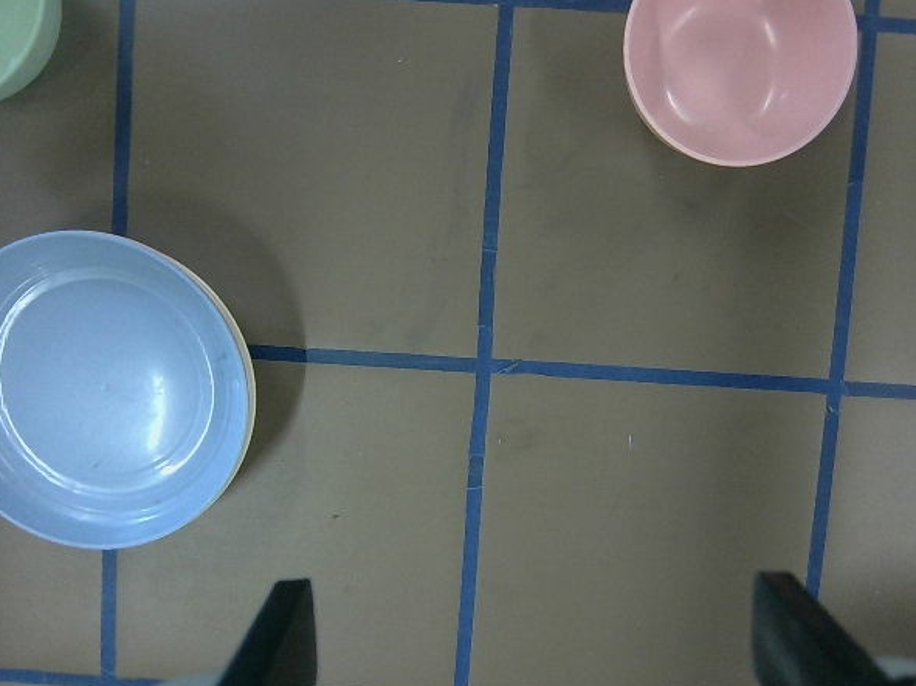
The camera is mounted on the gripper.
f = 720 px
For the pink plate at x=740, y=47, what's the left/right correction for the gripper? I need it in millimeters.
157 right
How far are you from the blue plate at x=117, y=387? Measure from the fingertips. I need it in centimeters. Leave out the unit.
41.0
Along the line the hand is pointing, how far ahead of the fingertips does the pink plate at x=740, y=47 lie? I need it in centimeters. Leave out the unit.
32.1
